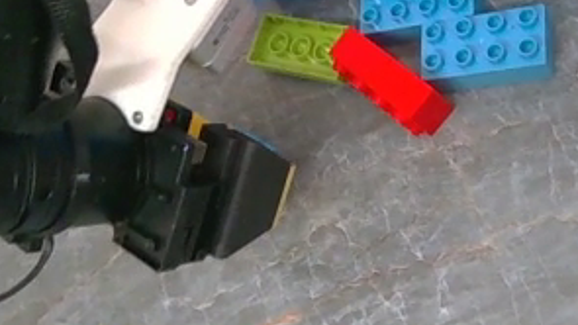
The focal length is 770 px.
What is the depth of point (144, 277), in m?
0.463
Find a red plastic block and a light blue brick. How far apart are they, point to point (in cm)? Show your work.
Red plastic block: pixel (369, 69), depth ~ 39.1 cm
Light blue brick: pixel (494, 49), depth ~ 37.6 cm
Offset in the image plane ~ 6.2 cm
Depth offset = 39.1 - 37.6 = 1.5 cm
Total distance = sqrt(offset in the image plane**2 + depth offset**2) = sqrt(6.2**2 + 1.5**2) = 6.4 cm
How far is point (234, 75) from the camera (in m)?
0.469
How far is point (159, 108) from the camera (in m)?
0.324
